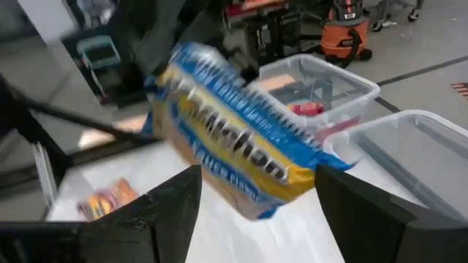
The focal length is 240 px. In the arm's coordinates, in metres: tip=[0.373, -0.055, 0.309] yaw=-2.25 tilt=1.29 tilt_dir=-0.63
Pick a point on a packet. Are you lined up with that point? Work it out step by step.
Packet: at (228, 130)
Going straight down, the gripper lands at: (261, 191)
Offset right in the image ≈ -0.012 m
Offset up in the image ≈ 0.023 m
Image right, in the arm's axes = (cos(yaw), sin(yaw)) = (cos(-2.25), sin(-2.25)) = (-0.628, -0.778)
Image up, in the arm's axes = (-sin(yaw), cos(yaw)) = (0.778, -0.628)
Move = offset right × image right + offset up × image up = -0.012 × (-0.628, -0.778) + 0.023 × (0.778, -0.628) = (0.025, -0.005) m
Goal = tip + move = (0.373, -0.055) + (0.025, -0.005) = (0.398, -0.060) m
Length of the move = √(0.025² + (-0.005)²) = 0.025 m
Lined up (within 0.02 m)? 0.025 ≥ 0.02, so no
